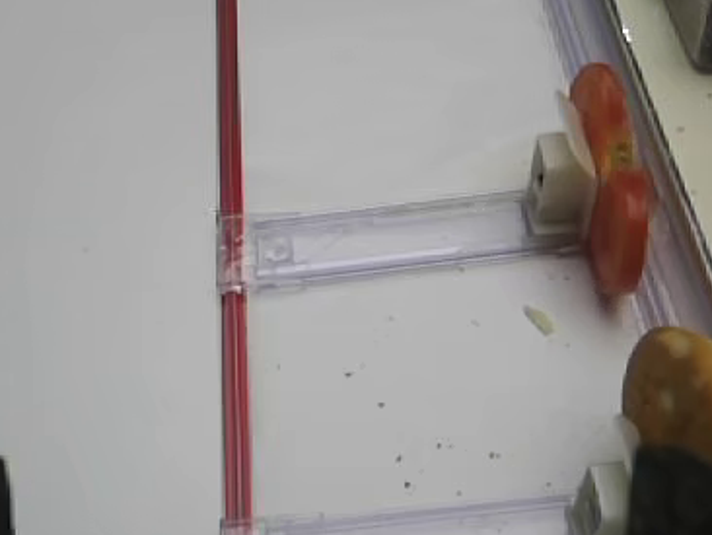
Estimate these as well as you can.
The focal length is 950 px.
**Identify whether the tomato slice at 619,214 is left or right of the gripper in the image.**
right

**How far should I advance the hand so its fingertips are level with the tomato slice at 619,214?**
approx. 219 millimetres

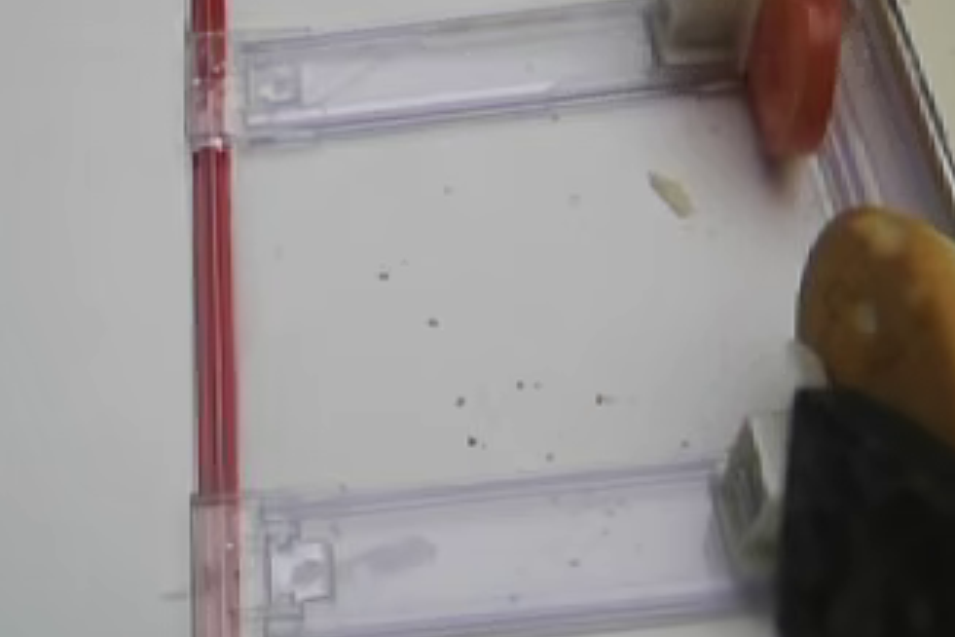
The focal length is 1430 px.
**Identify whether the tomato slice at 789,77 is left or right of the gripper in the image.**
right

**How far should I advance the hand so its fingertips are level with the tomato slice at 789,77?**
approx. 219 millimetres

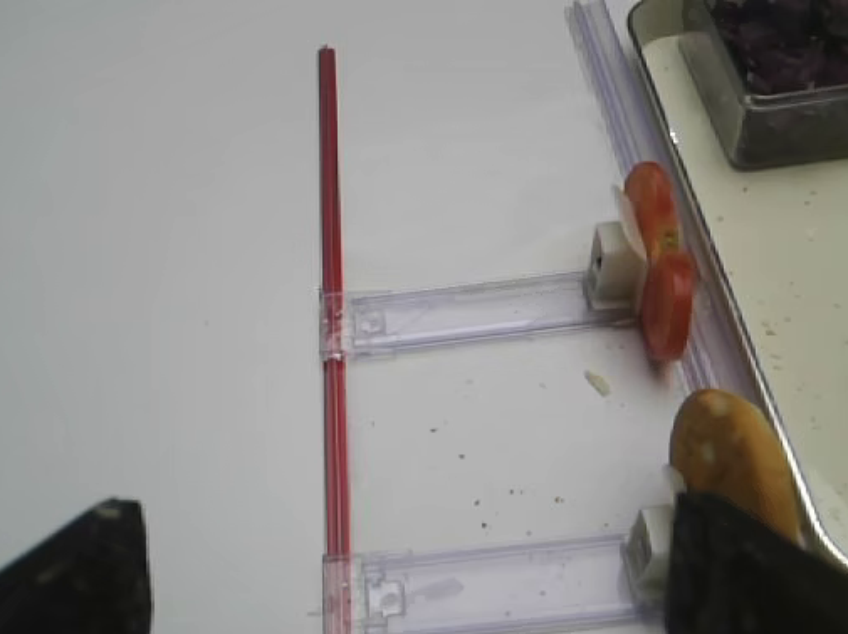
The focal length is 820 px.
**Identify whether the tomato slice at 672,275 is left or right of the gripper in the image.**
right

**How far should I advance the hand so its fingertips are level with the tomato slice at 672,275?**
approx. 223 millimetres

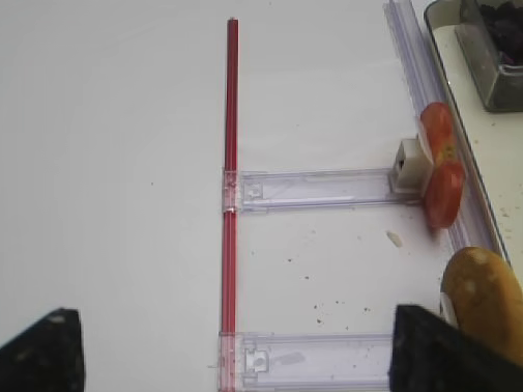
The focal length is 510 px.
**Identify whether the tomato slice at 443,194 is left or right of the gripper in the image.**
right

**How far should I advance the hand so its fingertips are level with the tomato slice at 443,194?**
approx. 215 millimetres

